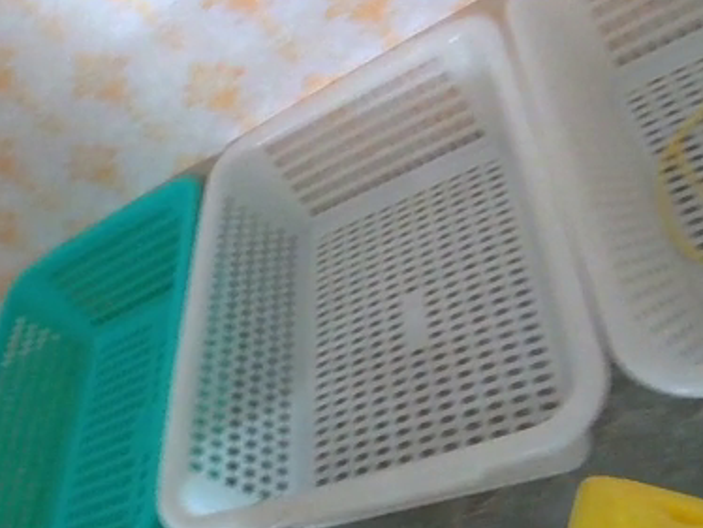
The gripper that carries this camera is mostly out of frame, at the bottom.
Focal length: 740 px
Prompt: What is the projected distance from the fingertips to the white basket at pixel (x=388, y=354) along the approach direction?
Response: approx. 36.8 centimetres

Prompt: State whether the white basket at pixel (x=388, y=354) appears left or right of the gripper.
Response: right

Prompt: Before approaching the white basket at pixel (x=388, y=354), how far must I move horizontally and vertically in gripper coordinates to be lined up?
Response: 9.4 centimetres to the right, 23.4 centimetres down

